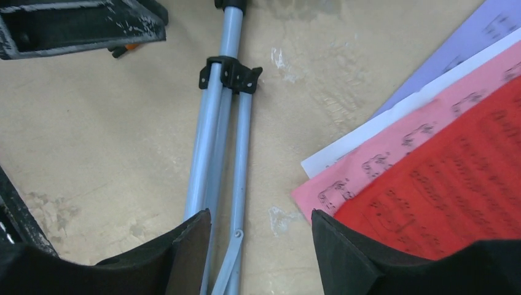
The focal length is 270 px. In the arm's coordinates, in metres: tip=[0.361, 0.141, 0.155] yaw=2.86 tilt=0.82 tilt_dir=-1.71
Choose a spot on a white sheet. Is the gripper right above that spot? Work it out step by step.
White sheet: pixel (343, 150)
Spot straight below the gripper: (280, 194)
Error right in the image ≈ 0.065 m
Error up in the image ≈ 0.044 m
Image right, in the arm's axes = (cos(yaw), sin(yaw)) = (cos(2.86), sin(2.86)) = (-0.961, 0.278)
Image up, in the arm's axes = (-sin(yaw), cos(yaw)) = (-0.278, -0.961)
Move = error right × image right + error up × image up = 0.065 × (-0.961, 0.278) + 0.044 × (-0.278, -0.961) = (-0.075, -0.024) m
Target = tip + move = (0.361, 0.141) + (-0.075, -0.024) = (0.286, 0.117) m
Distance to move = √((-0.075)² + (-0.024)²) = 0.079 m
Lined up (within 0.02 m)? 0.079 ≥ 0.02, so no
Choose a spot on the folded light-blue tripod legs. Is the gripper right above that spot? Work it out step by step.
Folded light-blue tripod legs: pixel (212, 147)
Spot straight below the gripper: (280, 194)
Error right in the image ≈ -0.059 m
Error up in the image ≈ 0.045 m
Image right, in the arm's axes = (cos(yaw), sin(yaw)) = (cos(2.86), sin(2.86)) = (-0.961, 0.278)
Image up, in the arm's axes = (-sin(yaw), cos(yaw)) = (-0.278, -0.961)
Move = error right × image right + error up × image up = -0.059 × (-0.961, 0.278) + 0.045 × (-0.278, -0.961) = (0.044, -0.060) m
Target = tip + move = (0.361, 0.141) + (0.044, -0.060) = (0.405, 0.081) m
Distance to move = √(0.044² + (-0.060)²) = 0.074 m
Lined up (within 0.02 m)? 0.074 ≥ 0.02, so no
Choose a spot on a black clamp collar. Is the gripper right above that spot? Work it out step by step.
Black clamp collar: pixel (230, 74)
Spot straight below the gripper: (280, 194)
Error right in the image ≈ -0.042 m
Error up in the image ≈ 0.115 m
Image right, in the arm's axes = (cos(yaw), sin(yaw)) = (cos(2.86), sin(2.86)) = (-0.961, 0.278)
Image up, in the arm's axes = (-sin(yaw), cos(yaw)) = (-0.278, -0.961)
Move = error right × image right + error up × image up = -0.042 × (-0.961, 0.278) + 0.115 × (-0.278, -0.961) = (0.008, -0.122) m
Target = tip + move = (0.361, 0.141) + (0.008, -0.122) = (0.369, 0.019) m
Distance to move = √(0.008² + (-0.122)²) = 0.122 m
Lined up (within 0.02 m)? 0.122 ≥ 0.02, so no
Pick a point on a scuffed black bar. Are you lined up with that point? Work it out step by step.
Scuffed black bar: pixel (80, 21)
Spot straight below the gripper: (280, 194)
Error right in the image ≈ -0.104 m
Error up in the image ≈ 0.111 m
Image right, in the arm's axes = (cos(yaw), sin(yaw)) = (cos(2.86), sin(2.86)) = (-0.961, 0.278)
Image up, in the arm's axes = (-sin(yaw), cos(yaw)) = (-0.278, -0.961)
Move = error right × image right + error up × image up = -0.104 × (-0.961, 0.278) + 0.111 × (-0.278, -0.961) = (0.069, -0.136) m
Target = tip + move = (0.361, 0.141) + (0.069, -0.136) = (0.430, 0.005) m
Distance to move = √(0.069² + (-0.136)²) = 0.153 m
Lined up (within 0.02 m)? 0.153 ≥ 0.02, so no
